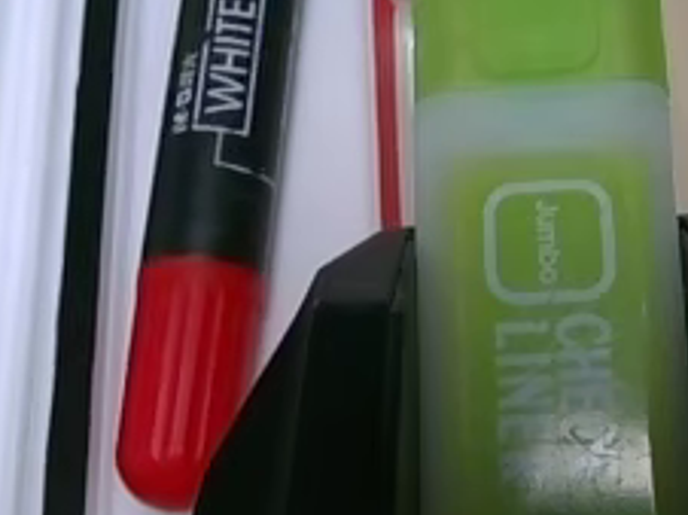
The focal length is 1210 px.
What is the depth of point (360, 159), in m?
0.175
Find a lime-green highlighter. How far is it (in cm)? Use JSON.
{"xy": [537, 248], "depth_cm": 10.6}
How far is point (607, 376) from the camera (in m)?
0.102
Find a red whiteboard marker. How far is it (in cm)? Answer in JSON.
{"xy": [220, 111], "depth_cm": 17.2}
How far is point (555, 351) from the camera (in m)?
0.103
